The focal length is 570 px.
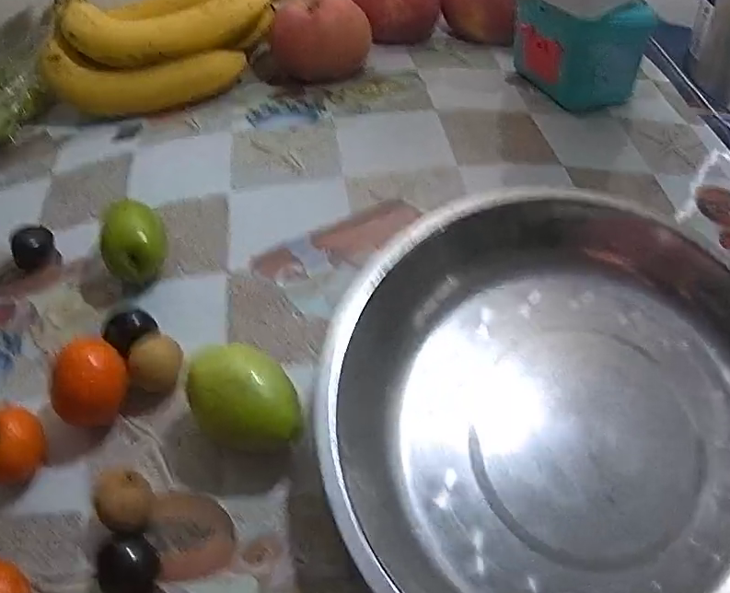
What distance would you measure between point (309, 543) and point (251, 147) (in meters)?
0.248

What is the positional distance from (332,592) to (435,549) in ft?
0.142

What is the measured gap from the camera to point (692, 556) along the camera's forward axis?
0.192 metres

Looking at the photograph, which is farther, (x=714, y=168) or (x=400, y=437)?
(x=714, y=168)

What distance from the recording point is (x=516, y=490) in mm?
214

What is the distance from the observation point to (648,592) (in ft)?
0.605

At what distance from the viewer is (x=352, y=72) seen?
0.397 metres

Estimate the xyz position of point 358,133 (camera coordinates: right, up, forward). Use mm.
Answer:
(-2, 105, 354)

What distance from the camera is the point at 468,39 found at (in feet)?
1.435

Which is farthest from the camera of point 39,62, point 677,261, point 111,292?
point 39,62

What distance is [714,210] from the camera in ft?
1.032

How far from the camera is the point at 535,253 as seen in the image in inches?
10.90

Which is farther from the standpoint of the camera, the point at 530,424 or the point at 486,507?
the point at 530,424

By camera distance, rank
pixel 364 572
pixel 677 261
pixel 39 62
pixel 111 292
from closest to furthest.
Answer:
1. pixel 364 572
2. pixel 677 261
3. pixel 111 292
4. pixel 39 62

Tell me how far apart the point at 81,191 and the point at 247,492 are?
244mm

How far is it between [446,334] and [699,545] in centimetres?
14.9

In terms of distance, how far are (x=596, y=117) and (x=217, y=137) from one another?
26.1 cm

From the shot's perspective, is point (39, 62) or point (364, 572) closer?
point (364, 572)

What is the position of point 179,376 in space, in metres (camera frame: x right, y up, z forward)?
(-0.087, -0.036, 0.253)

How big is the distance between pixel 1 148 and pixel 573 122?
445 mm

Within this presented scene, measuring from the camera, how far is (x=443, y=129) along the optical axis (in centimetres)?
35.4

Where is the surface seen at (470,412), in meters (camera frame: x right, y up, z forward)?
(0.046, -0.048, 0.236)

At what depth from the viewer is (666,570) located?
0.621 ft
